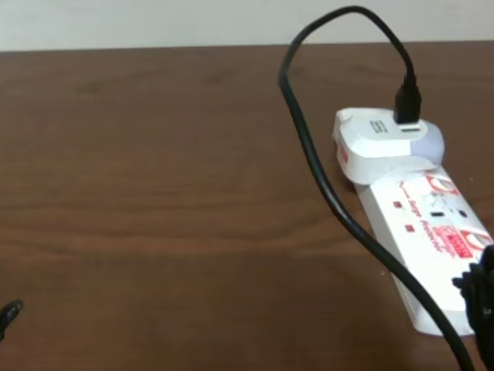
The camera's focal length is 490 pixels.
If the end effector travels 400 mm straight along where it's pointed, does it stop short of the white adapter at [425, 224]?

Nope

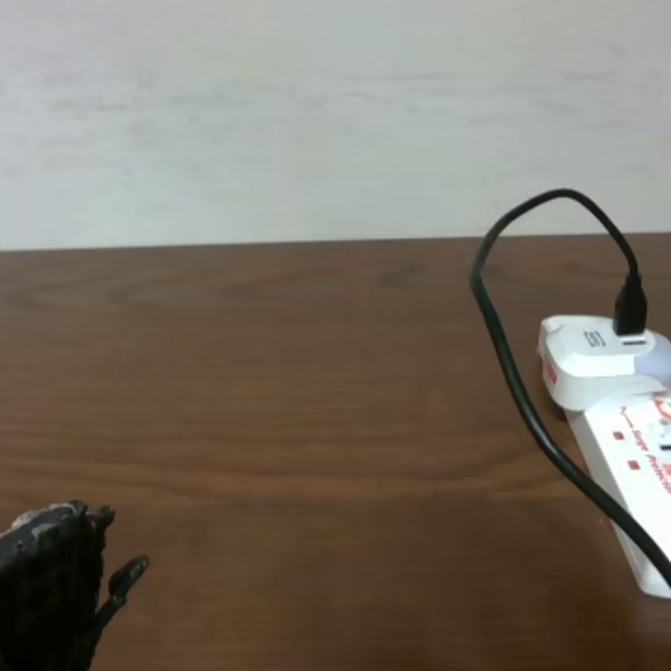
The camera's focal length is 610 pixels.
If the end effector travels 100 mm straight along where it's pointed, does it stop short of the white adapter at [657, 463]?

Yep

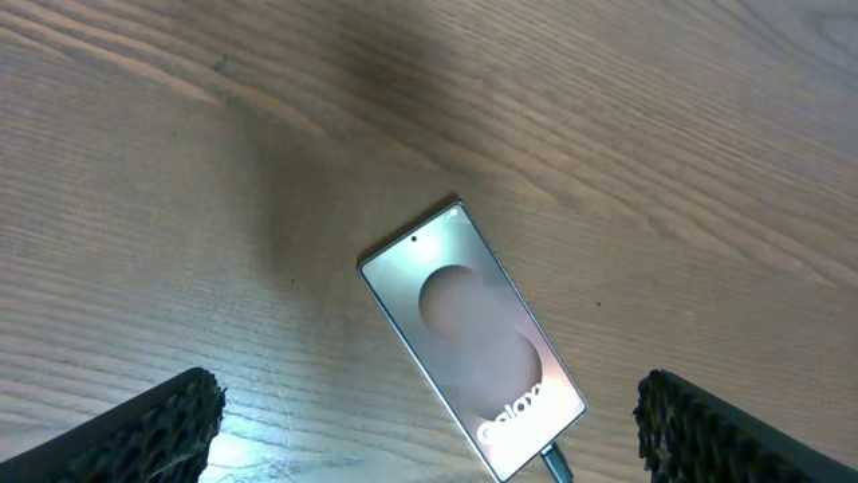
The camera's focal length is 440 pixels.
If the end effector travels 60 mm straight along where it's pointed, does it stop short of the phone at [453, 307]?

Yep

